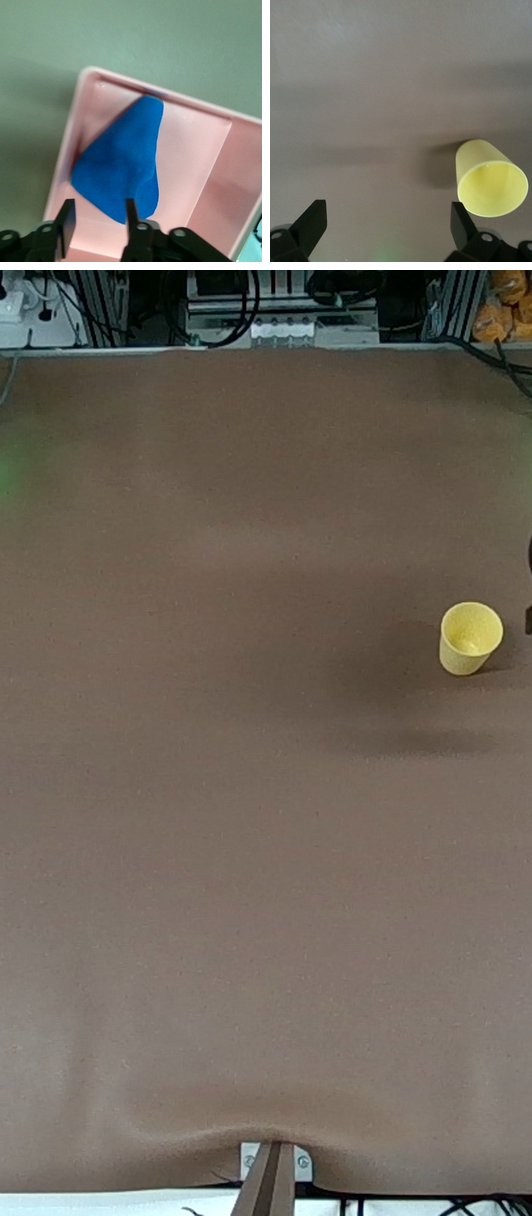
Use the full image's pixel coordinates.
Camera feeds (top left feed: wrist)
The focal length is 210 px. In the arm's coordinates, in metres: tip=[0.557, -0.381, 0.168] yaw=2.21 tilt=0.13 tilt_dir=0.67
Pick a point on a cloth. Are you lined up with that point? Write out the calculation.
Cloth: pixel (121, 161)
Where the gripper would land: (105, 151)
Offset right in the image ≈ 0.021 m
Offset up in the image ≈ -0.010 m
Image right, in the arm's axes = (cos(yaw), sin(yaw)) = (cos(2.21), sin(2.21)) = (-0.597, 0.803)
Image up, in the arm's axes = (-sin(yaw), cos(yaw)) = (-0.803, -0.597)
Move = offset right · image right + offset up · image up = 0.021 · (-0.597, 0.803) + (-0.010) · (-0.803, -0.597) = (-0.005, 0.023) m
New position = tip + move = (0.557, -0.381) + (-0.005, 0.023) = (0.552, -0.358) m
Distance to move = √((-0.005)² + 0.023²) = 0.024 m
Lined up (within 0.02 m)? 0.024 ≥ 0.02, so no
